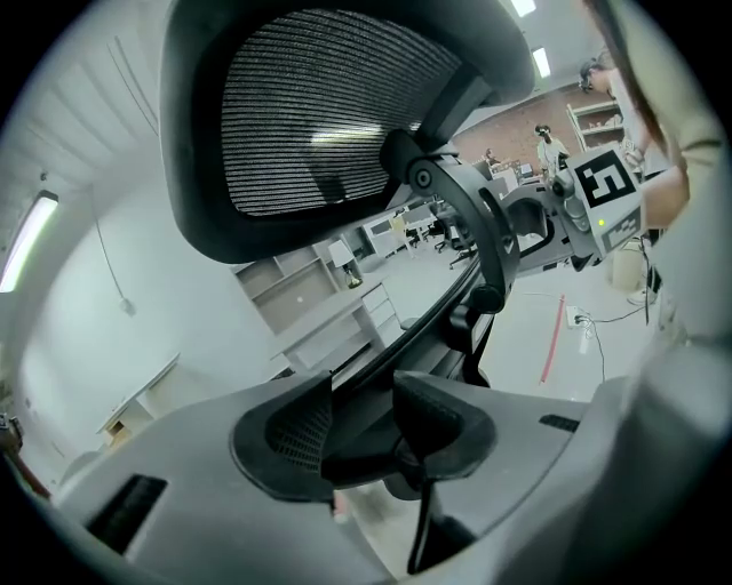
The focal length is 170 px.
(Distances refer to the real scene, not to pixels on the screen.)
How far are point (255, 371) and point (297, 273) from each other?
2.927 ft

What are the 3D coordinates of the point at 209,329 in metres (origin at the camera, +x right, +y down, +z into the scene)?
(-1.181, 0.301, 1.032)

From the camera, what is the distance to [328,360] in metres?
1.393

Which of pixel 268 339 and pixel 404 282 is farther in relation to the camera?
pixel 404 282

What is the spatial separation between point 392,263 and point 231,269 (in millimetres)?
3548

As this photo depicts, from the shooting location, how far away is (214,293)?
1.028 meters

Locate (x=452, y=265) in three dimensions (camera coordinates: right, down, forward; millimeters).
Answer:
(1345, -382, 2502)

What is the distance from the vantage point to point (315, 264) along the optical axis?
138.7 cm

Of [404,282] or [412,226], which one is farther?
[412,226]

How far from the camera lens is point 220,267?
101.8 cm

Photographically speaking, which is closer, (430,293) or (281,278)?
(281,278)

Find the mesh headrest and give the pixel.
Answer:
(332, 115)

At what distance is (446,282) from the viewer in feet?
7.167

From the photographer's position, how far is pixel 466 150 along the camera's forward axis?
382.3 centimetres

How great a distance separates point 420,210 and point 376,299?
8.403 feet

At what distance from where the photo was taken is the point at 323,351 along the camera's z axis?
143.3cm

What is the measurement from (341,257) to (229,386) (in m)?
1.440

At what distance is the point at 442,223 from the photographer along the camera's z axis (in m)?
2.155
